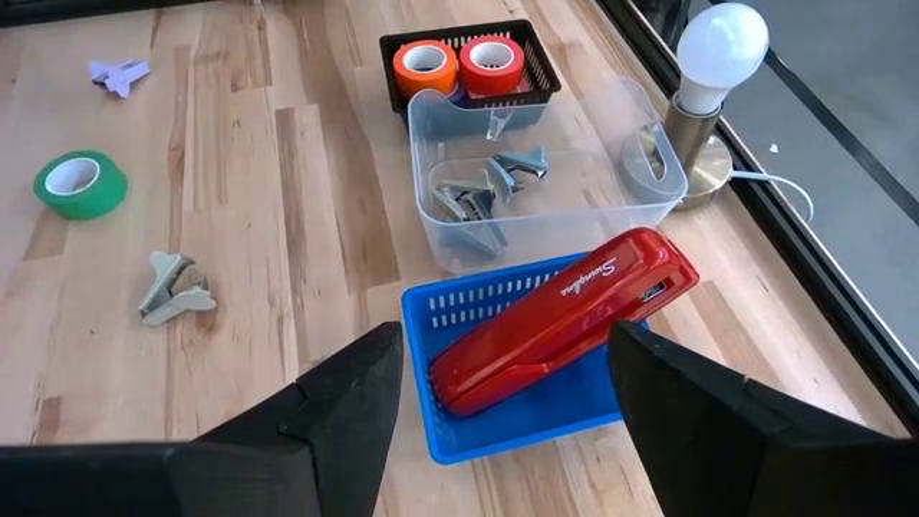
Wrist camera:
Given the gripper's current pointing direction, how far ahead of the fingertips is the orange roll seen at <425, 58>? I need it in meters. 0.408 m more.
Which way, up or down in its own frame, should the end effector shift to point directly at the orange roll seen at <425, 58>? For pointing at the orange roll seen at <425, 58>, the required vertical shift in the gripper's own frame is up.
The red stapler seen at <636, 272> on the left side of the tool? nope
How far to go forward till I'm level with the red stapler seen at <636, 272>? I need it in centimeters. 13.0 cm along the approach axis.
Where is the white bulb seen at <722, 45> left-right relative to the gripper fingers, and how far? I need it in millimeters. Probably 165 mm to the right.
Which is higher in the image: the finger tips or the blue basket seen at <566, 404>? The finger tips are higher in the image.
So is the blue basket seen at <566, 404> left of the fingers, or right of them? right
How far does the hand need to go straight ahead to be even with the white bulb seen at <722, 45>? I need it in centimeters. Around 25.9 cm forward.
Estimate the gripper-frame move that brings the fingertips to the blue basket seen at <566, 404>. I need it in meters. Using the gripper's own axes, the move from the fingertips to the blue basket seen at <566, 404> is 0.056 m to the right, 0.155 m down and 0.173 m forward.
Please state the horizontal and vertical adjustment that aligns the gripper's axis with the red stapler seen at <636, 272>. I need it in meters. Move 0.076 m to the right and 0.037 m down.
